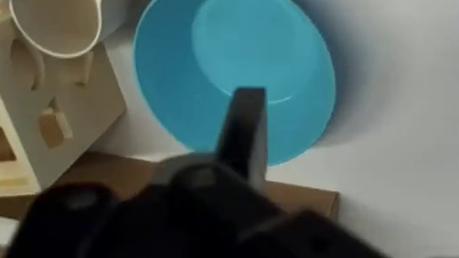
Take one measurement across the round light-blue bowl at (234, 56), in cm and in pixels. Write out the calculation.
Real size ≈ 17.7 cm
Edges: (132, 48), (337, 85)
Apparent size = sqrt((337 - 132)^2 + (85 - 48)^2) = 208 px
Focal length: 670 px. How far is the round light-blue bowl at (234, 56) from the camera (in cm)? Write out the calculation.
Distance = focal length * real size / apparent size = 670 * 17.7 / 208 = 57.0 cm
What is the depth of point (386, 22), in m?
0.574
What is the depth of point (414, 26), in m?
0.569
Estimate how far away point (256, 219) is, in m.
0.101
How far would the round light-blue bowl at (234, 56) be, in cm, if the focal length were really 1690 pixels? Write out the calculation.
Distance = focal length * real size / apparent size = 1690 * 17.7 / 208 = 143.8 cm
